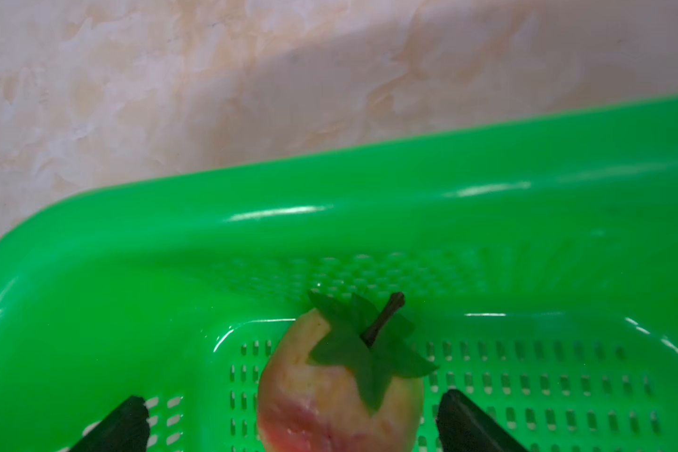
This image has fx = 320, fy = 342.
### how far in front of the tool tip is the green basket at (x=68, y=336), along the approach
0.9 cm

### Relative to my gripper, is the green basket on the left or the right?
left

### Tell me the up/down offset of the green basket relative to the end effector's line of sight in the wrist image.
1.9 cm up

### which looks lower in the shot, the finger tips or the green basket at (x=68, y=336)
the finger tips

